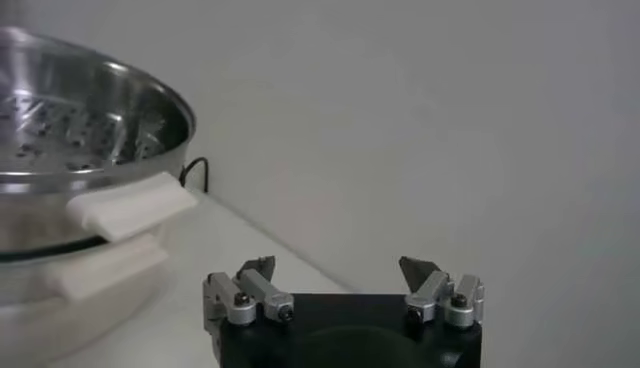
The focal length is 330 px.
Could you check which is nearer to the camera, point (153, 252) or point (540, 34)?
Point (153, 252)
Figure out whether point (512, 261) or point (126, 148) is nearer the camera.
Point (126, 148)
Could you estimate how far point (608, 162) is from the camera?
14.4 in
